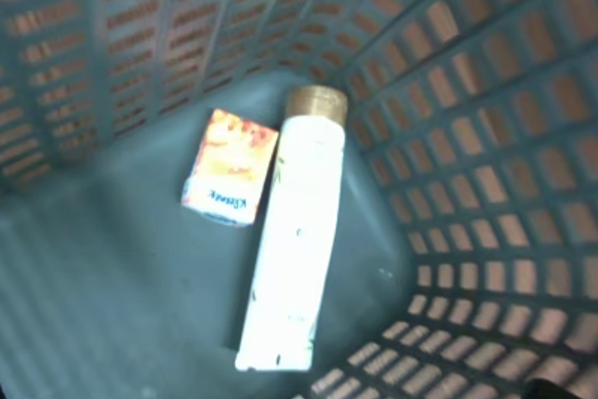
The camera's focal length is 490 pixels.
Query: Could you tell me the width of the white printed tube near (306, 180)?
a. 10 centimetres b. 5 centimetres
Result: b
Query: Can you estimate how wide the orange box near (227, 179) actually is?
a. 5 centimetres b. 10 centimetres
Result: a
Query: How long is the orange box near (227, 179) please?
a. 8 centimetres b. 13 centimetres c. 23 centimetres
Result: a
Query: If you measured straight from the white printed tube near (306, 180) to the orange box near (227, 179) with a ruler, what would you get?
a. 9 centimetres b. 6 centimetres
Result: b
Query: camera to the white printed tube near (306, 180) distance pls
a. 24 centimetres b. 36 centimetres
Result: b
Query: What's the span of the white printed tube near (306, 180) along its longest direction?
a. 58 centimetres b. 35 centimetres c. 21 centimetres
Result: c
